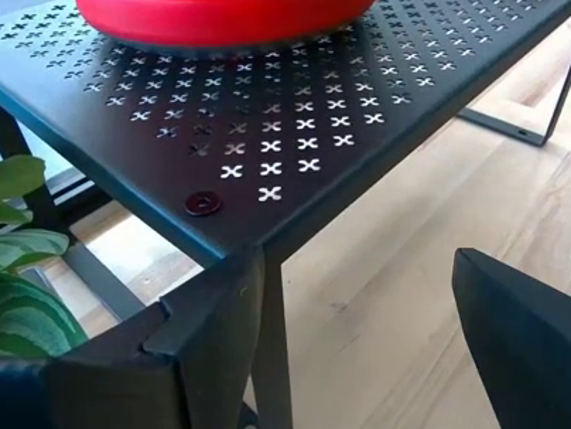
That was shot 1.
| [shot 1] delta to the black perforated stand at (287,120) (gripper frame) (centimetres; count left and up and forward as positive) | 2.1, 2.5, 6.2 |
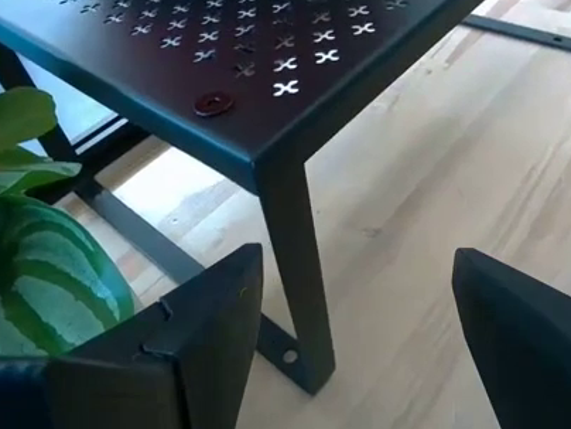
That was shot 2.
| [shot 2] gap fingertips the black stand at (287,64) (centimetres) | 6.0 |
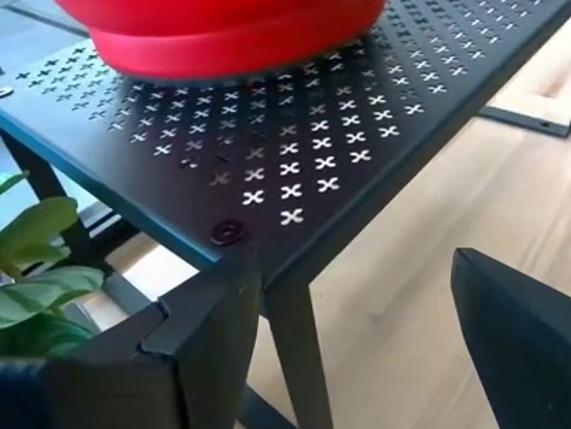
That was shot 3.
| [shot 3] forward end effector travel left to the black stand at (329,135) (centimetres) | 6.4 |
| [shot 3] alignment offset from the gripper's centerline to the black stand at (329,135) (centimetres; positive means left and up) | 0.6, 2.0 |
